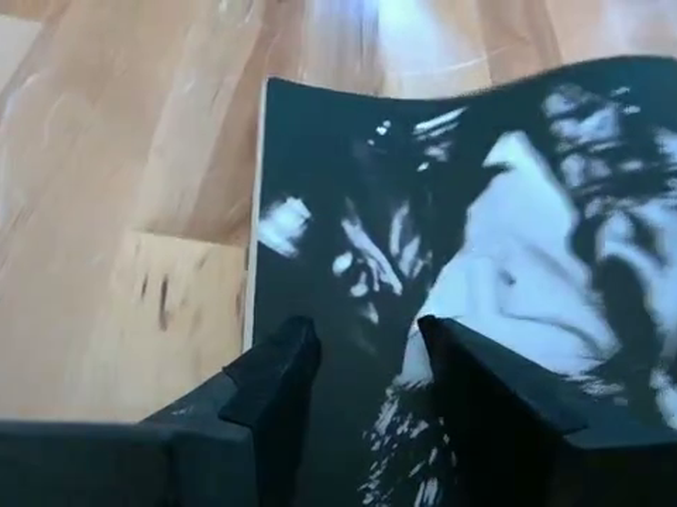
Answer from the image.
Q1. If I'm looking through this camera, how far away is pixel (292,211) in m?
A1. 0.119 m

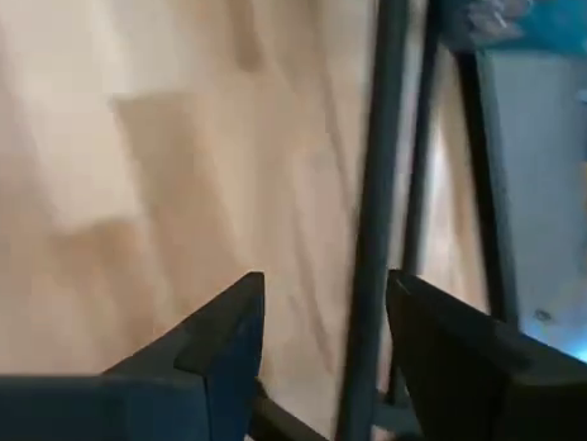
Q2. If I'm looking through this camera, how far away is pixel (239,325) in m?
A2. 0.072 m

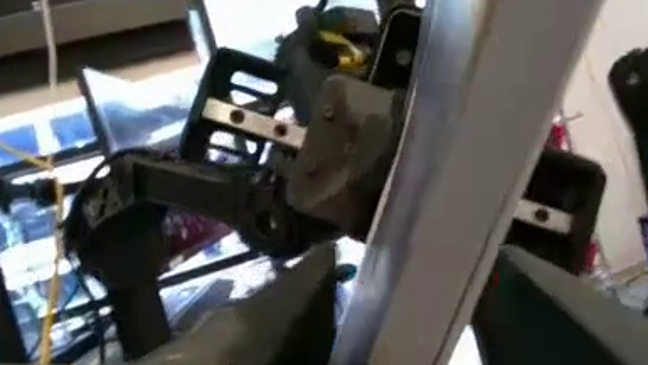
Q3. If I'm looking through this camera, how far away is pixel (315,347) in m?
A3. 0.065 m

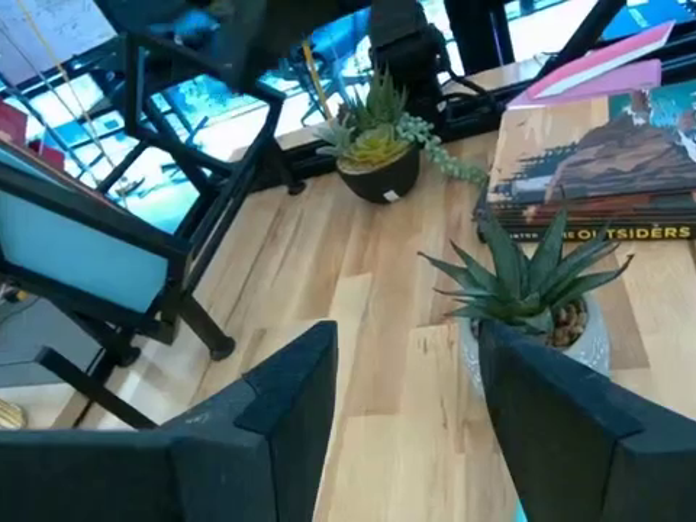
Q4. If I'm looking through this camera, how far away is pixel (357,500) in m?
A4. 0.328 m

